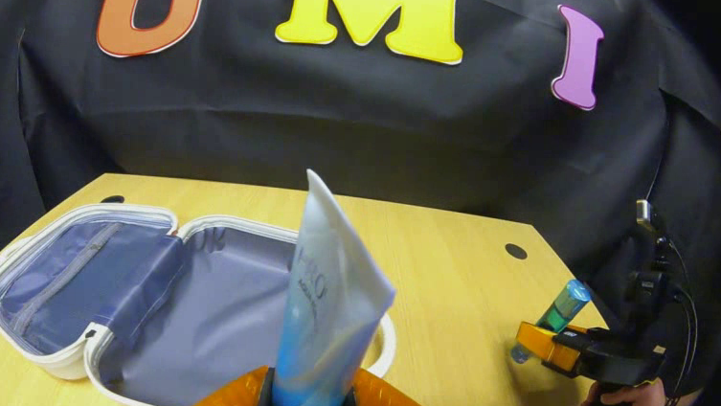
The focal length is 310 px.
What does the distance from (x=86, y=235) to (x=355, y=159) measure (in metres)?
0.50

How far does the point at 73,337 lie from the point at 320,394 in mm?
273

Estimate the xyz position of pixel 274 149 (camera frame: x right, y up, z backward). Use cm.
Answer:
(-16.7, 12.3, -57.7)

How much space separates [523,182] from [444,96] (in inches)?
11.40

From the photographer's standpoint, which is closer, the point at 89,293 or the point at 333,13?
the point at 89,293

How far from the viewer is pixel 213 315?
0.29 meters

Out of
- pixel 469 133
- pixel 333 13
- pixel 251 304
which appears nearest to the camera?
pixel 251 304

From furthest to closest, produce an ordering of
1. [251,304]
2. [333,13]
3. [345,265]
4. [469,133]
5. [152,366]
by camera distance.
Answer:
[469,133], [333,13], [251,304], [152,366], [345,265]

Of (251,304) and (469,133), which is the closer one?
(251,304)

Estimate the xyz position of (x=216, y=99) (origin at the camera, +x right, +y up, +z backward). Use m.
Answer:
(-0.267, 0.239, -0.513)

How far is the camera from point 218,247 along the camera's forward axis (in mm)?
375

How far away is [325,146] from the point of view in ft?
1.91

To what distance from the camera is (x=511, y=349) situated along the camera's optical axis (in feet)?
1.11

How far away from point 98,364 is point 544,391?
50.3 centimetres

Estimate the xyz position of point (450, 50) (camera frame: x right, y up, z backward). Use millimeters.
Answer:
(181, 332, -495)

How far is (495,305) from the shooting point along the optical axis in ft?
1.35

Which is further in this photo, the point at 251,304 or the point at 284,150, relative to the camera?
the point at 284,150

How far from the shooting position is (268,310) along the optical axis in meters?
0.32

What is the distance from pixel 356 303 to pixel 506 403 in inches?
13.62

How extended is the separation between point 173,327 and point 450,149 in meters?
0.58

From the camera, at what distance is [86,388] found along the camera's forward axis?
0.15 m

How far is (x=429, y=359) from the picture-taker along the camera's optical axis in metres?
0.31

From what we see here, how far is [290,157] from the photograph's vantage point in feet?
1.93
